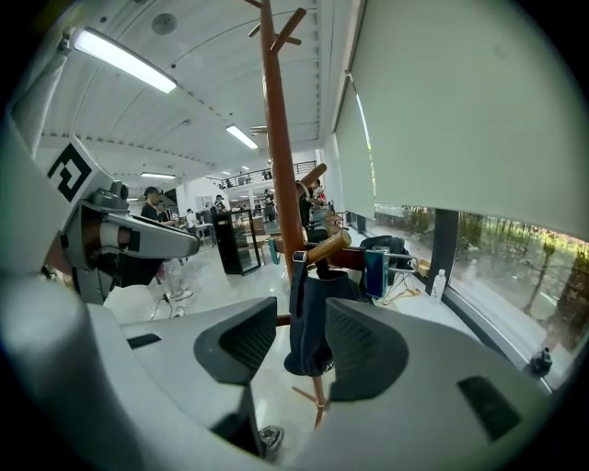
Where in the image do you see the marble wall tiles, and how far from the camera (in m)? I can't spot any marble wall tiles.
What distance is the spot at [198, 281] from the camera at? From the lens, the spot at [198, 281] is about 2.14 metres away.
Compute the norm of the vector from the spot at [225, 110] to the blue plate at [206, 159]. There isn't a blue plate in this view.
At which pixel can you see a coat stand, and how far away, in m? [280, 184], 0.19 metres
